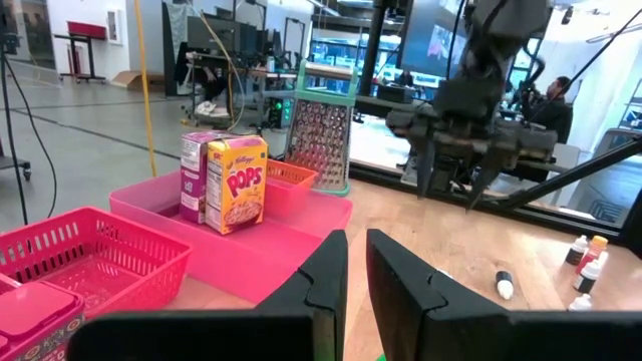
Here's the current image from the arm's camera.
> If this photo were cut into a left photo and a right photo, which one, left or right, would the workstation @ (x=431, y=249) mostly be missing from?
left
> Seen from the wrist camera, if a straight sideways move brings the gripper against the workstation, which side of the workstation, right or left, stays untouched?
right
